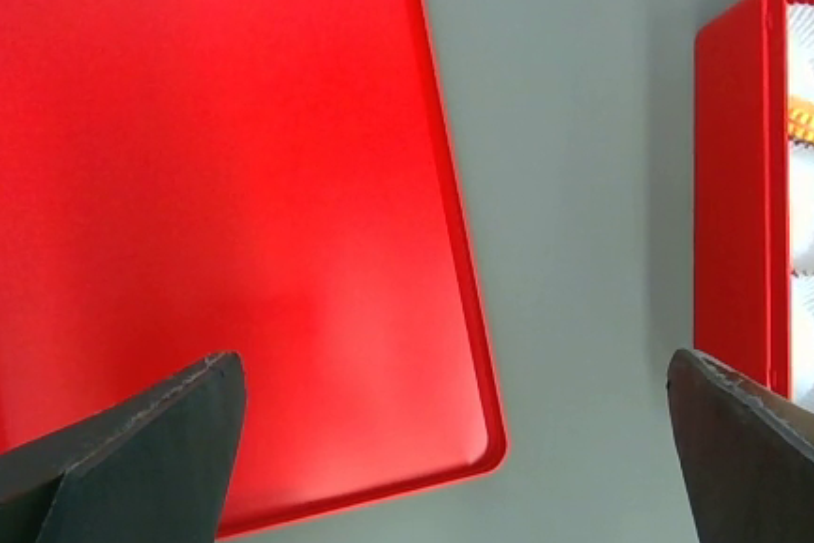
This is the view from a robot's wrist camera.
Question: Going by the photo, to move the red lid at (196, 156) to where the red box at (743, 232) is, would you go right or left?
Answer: right

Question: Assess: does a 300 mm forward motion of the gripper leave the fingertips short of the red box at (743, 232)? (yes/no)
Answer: no

